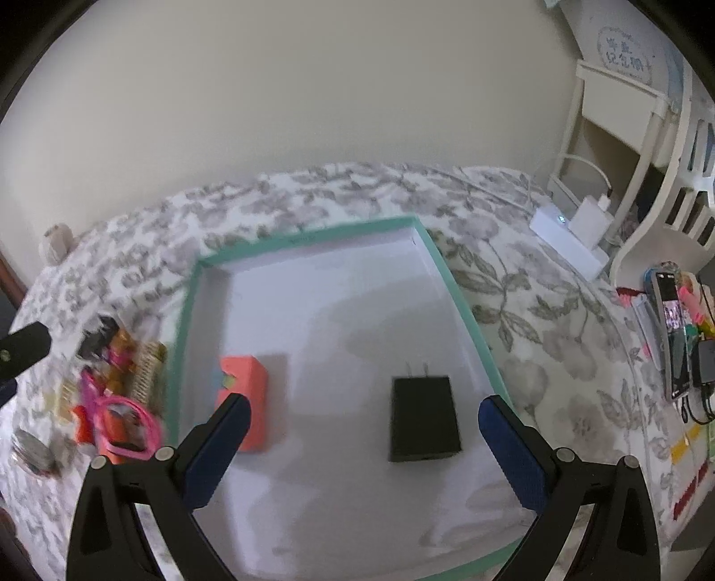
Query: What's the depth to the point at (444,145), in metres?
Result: 0.397
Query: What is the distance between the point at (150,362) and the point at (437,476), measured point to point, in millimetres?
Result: 253
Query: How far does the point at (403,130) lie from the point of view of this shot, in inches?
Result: 14.9
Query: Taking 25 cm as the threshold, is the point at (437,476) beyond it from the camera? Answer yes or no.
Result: No
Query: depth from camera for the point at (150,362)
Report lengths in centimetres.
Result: 19.2
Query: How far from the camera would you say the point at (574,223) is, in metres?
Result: 0.247
